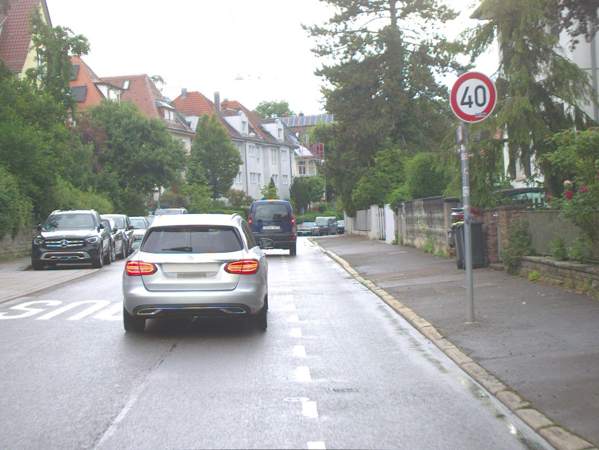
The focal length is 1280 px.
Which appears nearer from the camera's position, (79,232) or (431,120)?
(79,232)

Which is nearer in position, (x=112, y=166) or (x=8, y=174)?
(x=8, y=174)

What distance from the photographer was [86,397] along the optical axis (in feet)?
33.6

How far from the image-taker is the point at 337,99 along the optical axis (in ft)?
217

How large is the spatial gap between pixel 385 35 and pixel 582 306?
156ft

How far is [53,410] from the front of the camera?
31.3 ft

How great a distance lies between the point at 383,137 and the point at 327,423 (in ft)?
182

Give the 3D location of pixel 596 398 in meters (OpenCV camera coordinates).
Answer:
(2.15, 1.25, 9.32)

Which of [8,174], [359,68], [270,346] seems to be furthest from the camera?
[359,68]

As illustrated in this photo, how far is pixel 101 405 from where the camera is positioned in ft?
32.2

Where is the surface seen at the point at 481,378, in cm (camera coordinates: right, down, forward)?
(156, 131, 1102)

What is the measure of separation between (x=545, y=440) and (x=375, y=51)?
178ft

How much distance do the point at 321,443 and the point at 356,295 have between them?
12684 mm

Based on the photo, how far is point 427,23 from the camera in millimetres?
64974

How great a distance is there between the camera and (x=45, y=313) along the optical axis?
59.8 ft

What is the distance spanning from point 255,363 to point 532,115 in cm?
1295

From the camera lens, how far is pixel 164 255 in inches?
576

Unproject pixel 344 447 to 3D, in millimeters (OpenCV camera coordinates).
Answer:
(285, 1399, 8136)

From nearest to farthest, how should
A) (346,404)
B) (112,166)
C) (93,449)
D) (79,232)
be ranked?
(93,449)
(346,404)
(79,232)
(112,166)

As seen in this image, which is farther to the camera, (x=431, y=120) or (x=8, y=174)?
(x=431, y=120)

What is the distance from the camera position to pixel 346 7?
62.7 m

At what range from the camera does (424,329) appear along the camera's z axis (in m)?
15.4

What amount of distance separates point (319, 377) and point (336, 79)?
54.9 meters
